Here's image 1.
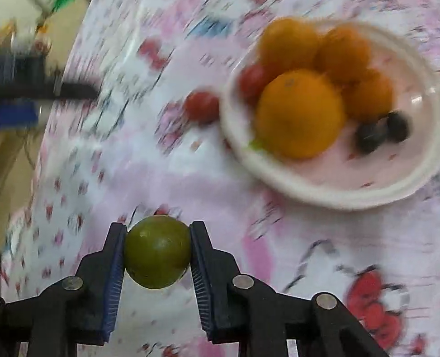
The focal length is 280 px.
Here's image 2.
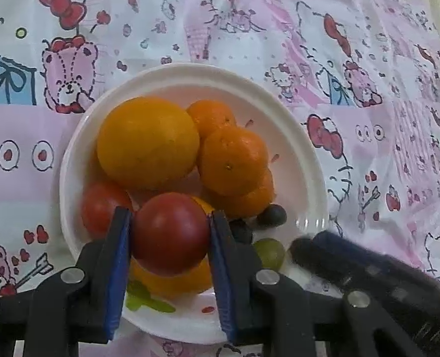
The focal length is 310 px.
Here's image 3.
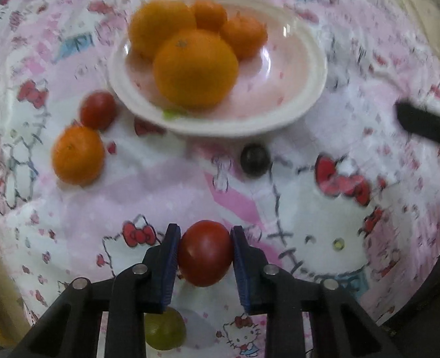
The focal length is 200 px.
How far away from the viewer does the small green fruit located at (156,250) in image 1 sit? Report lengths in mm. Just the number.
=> 103
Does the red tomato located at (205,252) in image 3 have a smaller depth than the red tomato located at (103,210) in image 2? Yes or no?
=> Yes.
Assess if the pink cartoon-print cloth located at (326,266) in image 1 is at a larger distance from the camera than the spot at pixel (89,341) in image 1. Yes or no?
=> Yes.
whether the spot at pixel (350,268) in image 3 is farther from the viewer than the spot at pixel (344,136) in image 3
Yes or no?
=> No.
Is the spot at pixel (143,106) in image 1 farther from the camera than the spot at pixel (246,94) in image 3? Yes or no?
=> Yes.
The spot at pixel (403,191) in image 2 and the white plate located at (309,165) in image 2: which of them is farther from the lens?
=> spot at pixel (403,191) in image 2
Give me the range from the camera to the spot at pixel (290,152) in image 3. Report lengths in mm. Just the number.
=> 153
